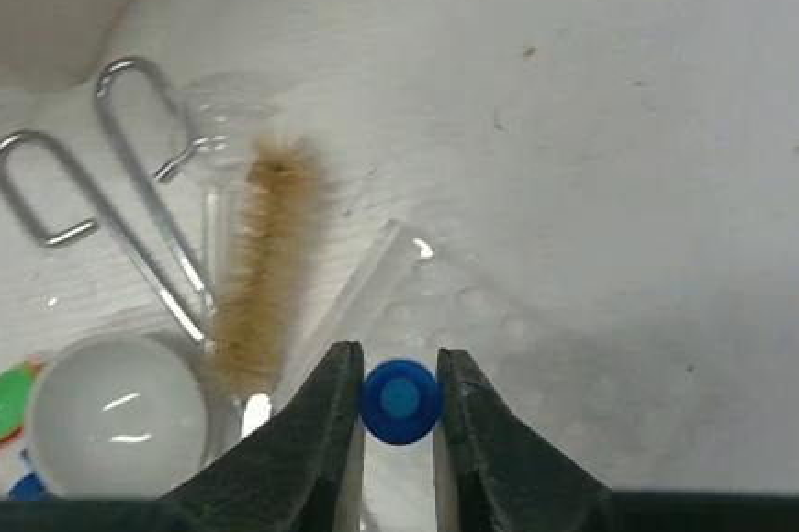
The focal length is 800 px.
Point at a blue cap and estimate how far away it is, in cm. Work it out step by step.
Pixel: (401, 393)
Endpoints: (400, 358), (400, 444)
Span in pixels = 444 − 358 = 86 px
Actual span ≈ 1.3 cm
Distance from the camera = focal length × actual span ÷ span in pixels = 800 × 1.3 ÷ 86 = 12.1 cm
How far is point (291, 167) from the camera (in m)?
0.286
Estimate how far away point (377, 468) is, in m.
0.297
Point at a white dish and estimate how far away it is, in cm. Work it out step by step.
Pixel: (114, 404)
Endpoints: (24, 416), (206, 416)
Span in pixels = 206 − 24 = 182 px
Actual span ≈ 6.5 cm
Distance from the camera = focal length × actual span ÷ span in pixels = 800 × 6.5 ÷ 182 = 28.6 cm
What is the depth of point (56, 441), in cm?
28.5
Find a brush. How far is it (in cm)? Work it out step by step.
Pixel: (256, 307)
Endpoints: (230, 258), (301, 276)
Span in pixels = √((301 − 230)² + (276 − 258)²) = 73 px
Actual span ≈ 2.8 cm
Distance from the camera = focal length × actual span ÷ span in pixels = 800 × 2.8 ÷ 73 = 30.7 cm
